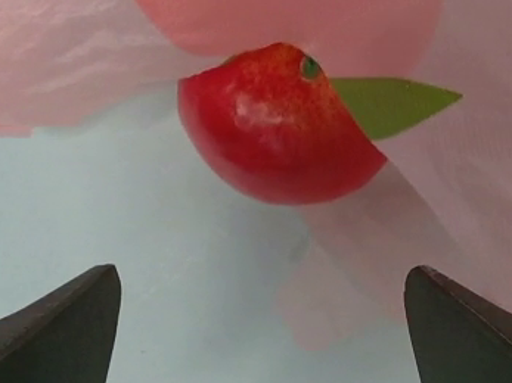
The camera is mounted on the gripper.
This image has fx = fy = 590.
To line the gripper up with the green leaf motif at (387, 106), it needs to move 1.3 in right.
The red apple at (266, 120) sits 1.7 in from the gripper's fingertips.
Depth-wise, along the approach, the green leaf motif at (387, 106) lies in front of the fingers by 1.2 in.
